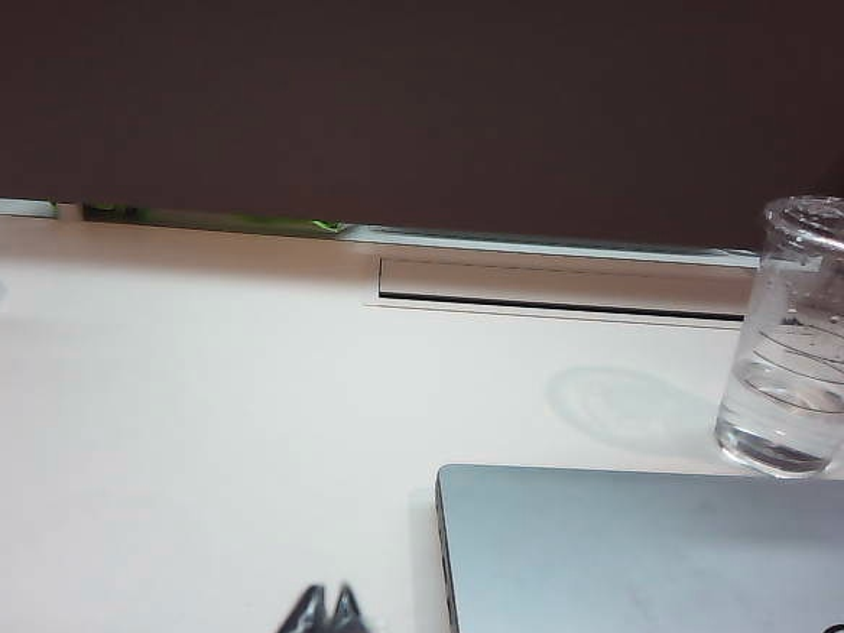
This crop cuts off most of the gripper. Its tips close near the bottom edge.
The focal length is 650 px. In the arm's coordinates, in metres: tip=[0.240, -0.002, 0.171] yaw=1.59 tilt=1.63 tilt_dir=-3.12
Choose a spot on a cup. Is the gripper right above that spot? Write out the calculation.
Cup: at (791, 338)
Where the gripper would land: below the picture
Offset right in the picture ≈ 0.219 m
Offset up in the picture ≈ 0.249 m
Picture right, in the arm's axes = (cos(yaw), sin(yaw)) = (cos(1.59), sin(1.59)) = (-0.019, 1.000)
Picture up, in the arm's axes = (-sin(yaw), cos(yaw)) = (-1.000, -0.019)
Move = offset right × picture right + offset up × picture up = 0.219 × (-0.019, 1.000) + 0.249 × (-1.000, -0.019) = (-0.253, 0.214) m
Target = tip + move = (0.240, -0.002) + (-0.253, 0.214) = (-0.013, 0.212) m
Distance to move = √((-0.253)² + 0.214²) = 0.331 m
Lined up (within 0.02 m)? 0.331 ≥ 0.02, so no
